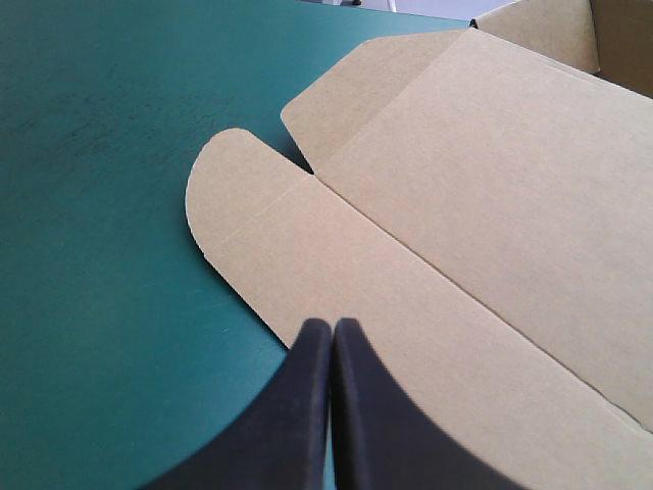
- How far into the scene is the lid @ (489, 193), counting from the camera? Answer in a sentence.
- The distance from the camera to the lid @ (489, 193) is 13.6 in.
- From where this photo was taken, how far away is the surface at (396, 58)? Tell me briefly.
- The surface at (396, 58) sits 17.6 in from the camera.
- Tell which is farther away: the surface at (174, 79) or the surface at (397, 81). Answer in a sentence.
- Between the surface at (397, 81) and the surface at (174, 79), the one that lies farther from the camera is the surface at (174, 79).
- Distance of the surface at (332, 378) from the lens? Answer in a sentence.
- The surface at (332, 378) appears at a camera distance of 3.9 in.
